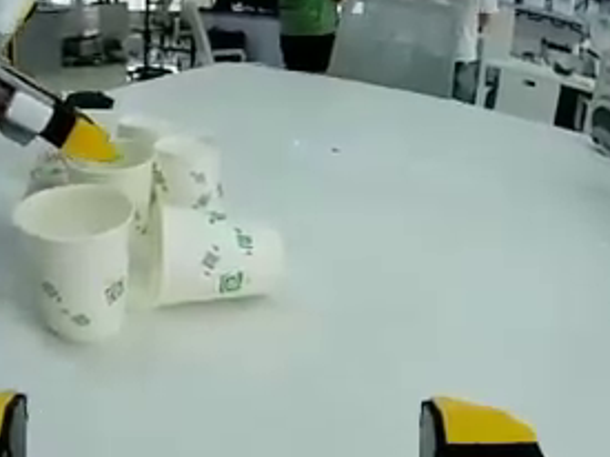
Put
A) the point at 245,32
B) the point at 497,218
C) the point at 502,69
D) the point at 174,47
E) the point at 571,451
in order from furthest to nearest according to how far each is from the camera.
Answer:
1. the point at 174,47
2. the point at 245,32
3. the point at 502,69
4. the point at 497,218
5. the point at 571,451

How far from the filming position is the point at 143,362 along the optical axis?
26.0cm

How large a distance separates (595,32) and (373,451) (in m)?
3.979

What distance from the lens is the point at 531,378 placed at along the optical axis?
0.933ft

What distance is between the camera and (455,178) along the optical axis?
2.013 feet

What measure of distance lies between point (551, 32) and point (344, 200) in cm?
465.3

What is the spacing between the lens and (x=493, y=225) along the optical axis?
1.621 feet

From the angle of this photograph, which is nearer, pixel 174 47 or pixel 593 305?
pixel 593 305

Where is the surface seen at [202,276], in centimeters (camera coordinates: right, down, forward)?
(-6.5, 3.1, 29.7)

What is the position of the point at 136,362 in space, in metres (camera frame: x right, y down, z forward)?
(-0.096, 0.082, 0.257)

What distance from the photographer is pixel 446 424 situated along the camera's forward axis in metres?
0.098

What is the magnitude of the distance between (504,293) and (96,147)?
0.351 m

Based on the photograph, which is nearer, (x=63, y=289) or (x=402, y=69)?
(x=63, y=289)

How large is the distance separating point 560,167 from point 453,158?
23.2 centimetres

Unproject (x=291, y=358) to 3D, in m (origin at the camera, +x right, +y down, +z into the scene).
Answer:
(-0.006, 0.081, 0.284)

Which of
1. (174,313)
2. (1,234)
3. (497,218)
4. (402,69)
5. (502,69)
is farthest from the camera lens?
(502,69)

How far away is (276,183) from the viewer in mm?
526

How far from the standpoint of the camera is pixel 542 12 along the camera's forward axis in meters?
3.915

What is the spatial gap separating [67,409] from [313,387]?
0.454 feet

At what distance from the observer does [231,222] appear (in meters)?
0.308

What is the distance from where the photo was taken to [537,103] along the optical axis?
248.8cm

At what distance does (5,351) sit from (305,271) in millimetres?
228
